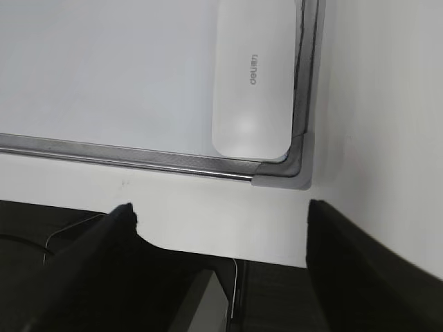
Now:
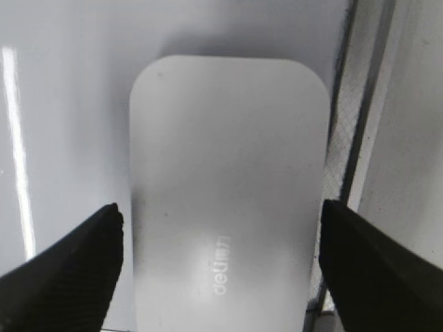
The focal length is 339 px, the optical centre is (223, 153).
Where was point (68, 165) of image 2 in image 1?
[174, 65]
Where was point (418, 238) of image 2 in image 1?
[358, 104]
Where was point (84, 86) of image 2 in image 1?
[187, 26]
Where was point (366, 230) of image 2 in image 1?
on the gripper
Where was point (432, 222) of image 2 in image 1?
[364, 95]
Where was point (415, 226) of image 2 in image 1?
[355, 97]
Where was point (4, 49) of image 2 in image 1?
[154, 12]
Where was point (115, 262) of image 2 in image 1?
on the gripper
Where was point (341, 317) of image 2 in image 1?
on the gripper
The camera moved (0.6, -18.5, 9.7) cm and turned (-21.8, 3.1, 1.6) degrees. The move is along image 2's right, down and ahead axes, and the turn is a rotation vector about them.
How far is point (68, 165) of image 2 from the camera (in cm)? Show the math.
Same point in image 1: (174, 65)
Lens distortion: small
With the camera's turn undone = (174, 65) rotated by (21.8, -3.1, -1.6) degrees = (138, -96)
Disparity in y = -96 - 165 = -261 px
Pixels from centre = -96 - 153 = -249 px
Depth = (focal length · move down - pixels from centre · move ahead) / disparity = (339 · (-18.5) - (-249) · 9.7) / (-261) = (-6271.5 - (-2415.3)) / (-261) = -3856.2 / (-261) = 14.8 cm
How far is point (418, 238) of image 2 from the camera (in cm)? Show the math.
Same point in image 1: (358, 104)
Lens distortion: small
With the camera's turn undone = (358, 104) rotated by (21.8, -3.1, -1.6) degrees = (351, -44)
Disparity in y = -44 - 238 = -282 px
Pixels from centre = -44 - 153 = -197 px
Depth = (focal length · move down - pixels from centre · move ahead) / disparity = (339 · (-18.5) - (-197) · 9.7) / (-282) = (-6271.5 - (-1910.9)) / (-282) = -4360.6 / (-282) = 15.5 cm
